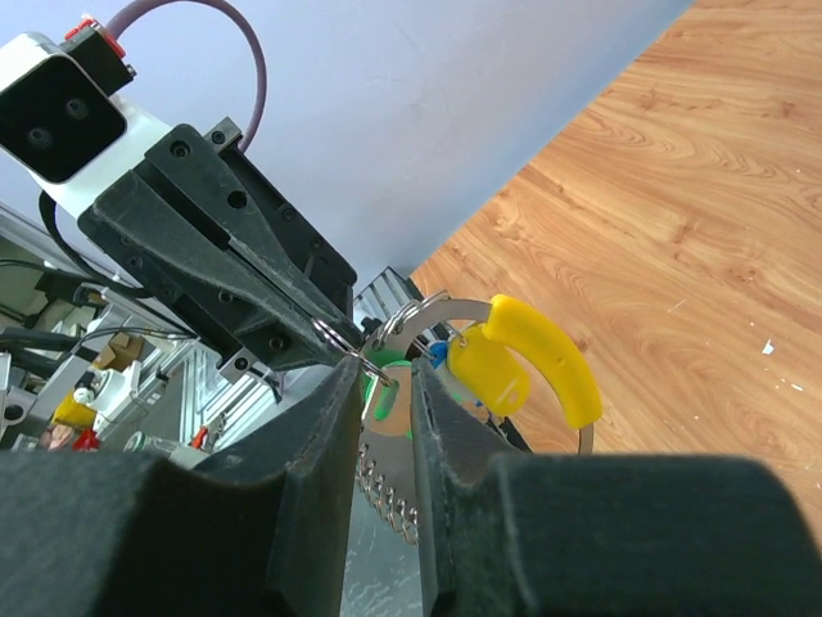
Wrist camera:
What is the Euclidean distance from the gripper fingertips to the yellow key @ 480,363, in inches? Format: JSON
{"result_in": 1.6}
